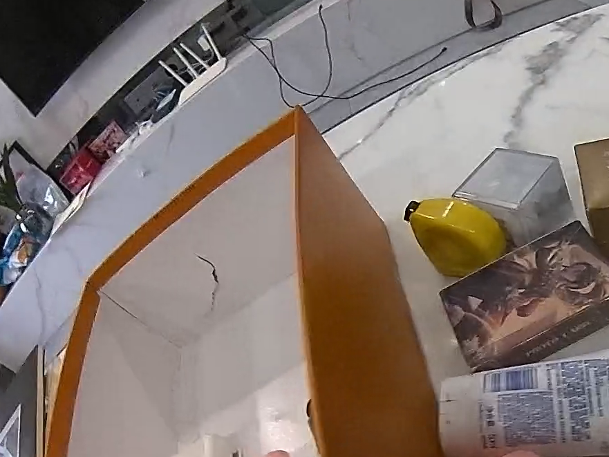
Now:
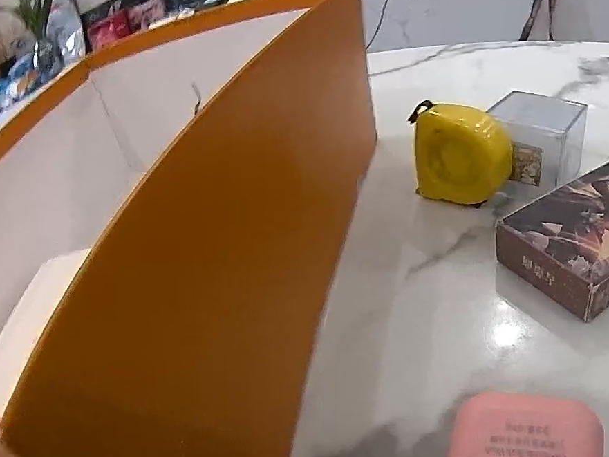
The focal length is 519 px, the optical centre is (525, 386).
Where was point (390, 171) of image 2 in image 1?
[404, 255]
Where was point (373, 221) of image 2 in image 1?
[408, 311]
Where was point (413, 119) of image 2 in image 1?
[407, 218]
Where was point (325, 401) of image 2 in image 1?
out of view
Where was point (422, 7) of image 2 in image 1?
[361, 27]
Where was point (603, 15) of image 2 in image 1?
out of view
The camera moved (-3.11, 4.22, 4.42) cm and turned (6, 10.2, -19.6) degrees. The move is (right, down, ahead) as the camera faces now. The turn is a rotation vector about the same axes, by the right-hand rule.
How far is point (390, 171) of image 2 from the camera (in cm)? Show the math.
Same point in image 1: (404, 255)
Lens distortion: too large to triangulate
Depth: about 28.7 cm
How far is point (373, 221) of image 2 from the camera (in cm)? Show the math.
Same point in image 1: (408, 311)
Lens distortion: too large to triangulate
Depth: about 25.9 cm
